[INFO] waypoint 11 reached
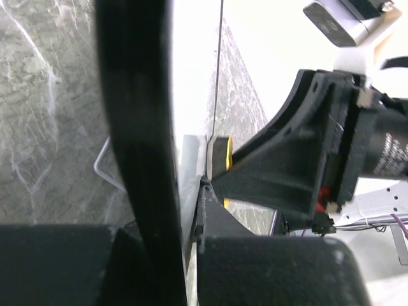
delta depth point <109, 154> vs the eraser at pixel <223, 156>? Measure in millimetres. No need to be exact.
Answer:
Approximately 73 millimeters
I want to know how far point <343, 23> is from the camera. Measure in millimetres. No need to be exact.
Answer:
Approximately 156 millimeters
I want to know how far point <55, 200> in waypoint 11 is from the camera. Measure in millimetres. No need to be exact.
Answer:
Approximately 209 millimeters
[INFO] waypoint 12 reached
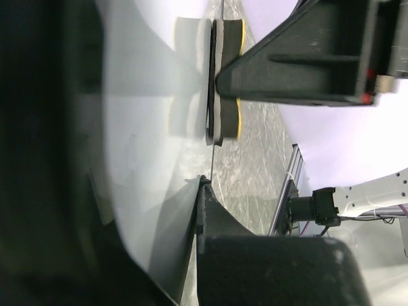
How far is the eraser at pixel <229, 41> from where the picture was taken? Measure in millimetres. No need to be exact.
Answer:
Approximately 151 millimeters
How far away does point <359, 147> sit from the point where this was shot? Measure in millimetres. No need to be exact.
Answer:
Approximately 792 millimeters
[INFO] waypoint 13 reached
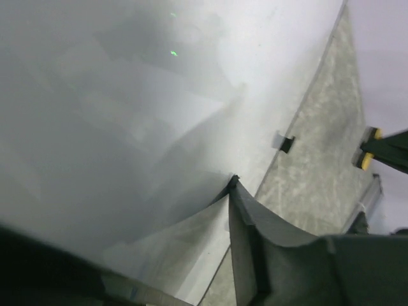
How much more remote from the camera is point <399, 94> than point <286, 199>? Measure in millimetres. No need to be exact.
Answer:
Approximately 241 millimeters
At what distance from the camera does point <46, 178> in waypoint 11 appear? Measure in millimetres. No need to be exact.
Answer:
Approximately 207 millimeters
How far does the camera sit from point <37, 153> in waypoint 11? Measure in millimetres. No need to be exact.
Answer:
Approximately 206 millimeters
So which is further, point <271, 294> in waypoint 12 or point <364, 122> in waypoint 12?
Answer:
Point <364, 122> in waypoint 12
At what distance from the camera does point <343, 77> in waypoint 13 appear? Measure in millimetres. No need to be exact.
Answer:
Approximately 582 millimeters
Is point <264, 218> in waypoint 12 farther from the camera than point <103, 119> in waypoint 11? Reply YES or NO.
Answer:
YES
